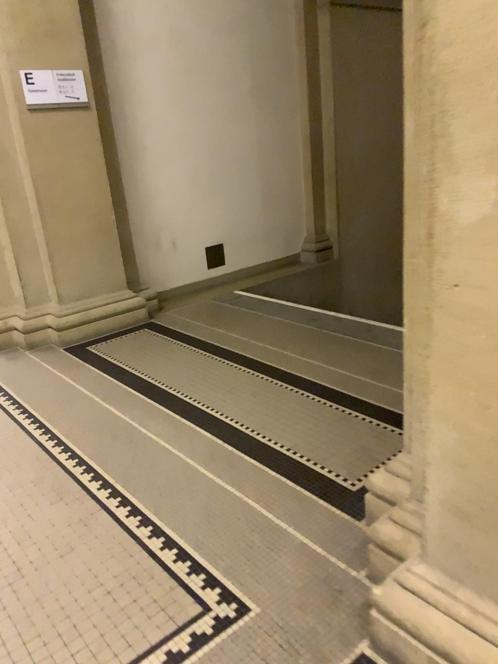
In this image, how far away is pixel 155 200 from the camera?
4.55 metres

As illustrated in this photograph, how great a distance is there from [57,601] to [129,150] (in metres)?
3.49

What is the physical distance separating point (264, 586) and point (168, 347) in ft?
7.20

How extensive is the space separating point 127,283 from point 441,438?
11.8 ft

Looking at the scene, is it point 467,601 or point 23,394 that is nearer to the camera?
point 467,601

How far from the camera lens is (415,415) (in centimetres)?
156

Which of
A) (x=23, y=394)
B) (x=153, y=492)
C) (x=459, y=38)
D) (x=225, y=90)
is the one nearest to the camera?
(x=459, y=38)

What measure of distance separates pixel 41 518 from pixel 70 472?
30 cm

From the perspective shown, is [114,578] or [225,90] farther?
[225,90]

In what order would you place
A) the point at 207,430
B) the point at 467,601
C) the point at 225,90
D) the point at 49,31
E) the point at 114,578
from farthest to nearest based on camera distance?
the point at 225,90 → the point at 49,31 → the point at 207,430 → the point at 114,578 → the point at 467,601

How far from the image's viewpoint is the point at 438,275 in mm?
1060

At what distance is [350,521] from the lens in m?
1.88

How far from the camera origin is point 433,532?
1.27 m

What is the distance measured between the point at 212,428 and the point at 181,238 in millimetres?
2560

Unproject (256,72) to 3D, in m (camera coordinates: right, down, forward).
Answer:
(0.08, -2.28, 4.96)

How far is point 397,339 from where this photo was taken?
3.46m

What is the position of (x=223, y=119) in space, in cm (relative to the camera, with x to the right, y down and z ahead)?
(-22, -182, 485)

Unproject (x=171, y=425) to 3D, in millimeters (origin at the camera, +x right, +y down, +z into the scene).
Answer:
(-373, 489, 2662)

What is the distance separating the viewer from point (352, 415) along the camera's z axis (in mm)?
2578

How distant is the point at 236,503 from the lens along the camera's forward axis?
204cm

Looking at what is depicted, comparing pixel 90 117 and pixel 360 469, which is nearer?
pixel 360 469

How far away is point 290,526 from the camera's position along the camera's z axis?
1.88 m

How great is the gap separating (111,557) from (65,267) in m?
2.53
